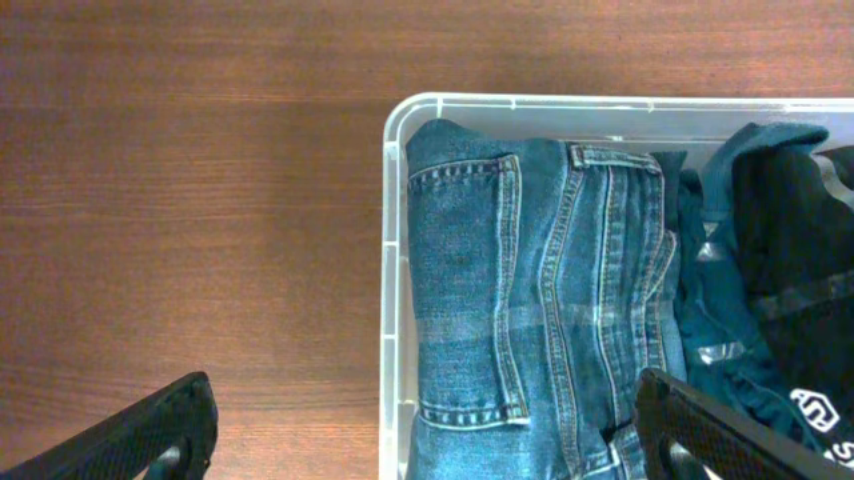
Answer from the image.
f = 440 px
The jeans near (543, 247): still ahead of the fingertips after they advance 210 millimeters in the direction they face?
no
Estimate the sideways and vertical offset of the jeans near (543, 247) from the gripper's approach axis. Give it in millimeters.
70 millimeters to the right / 48 millimeters down
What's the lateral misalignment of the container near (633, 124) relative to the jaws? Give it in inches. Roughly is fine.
5 inches to the right
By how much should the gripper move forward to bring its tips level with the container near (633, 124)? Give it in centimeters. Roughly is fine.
about 21 centimeters
